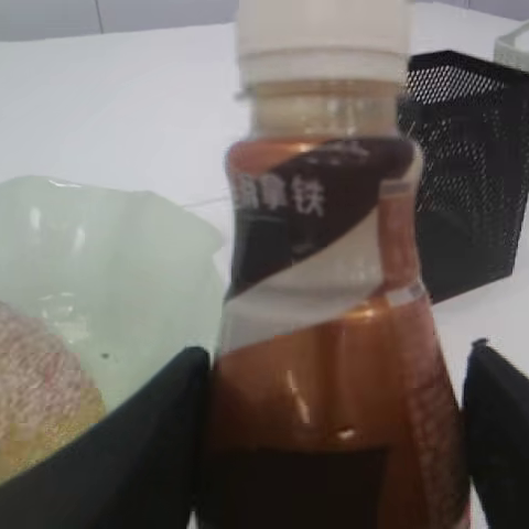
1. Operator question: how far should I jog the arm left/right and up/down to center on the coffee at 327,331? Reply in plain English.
0.2 cm to the left and 2.9 cm up.
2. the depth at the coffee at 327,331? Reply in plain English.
Somewhere near 8.7 cm.
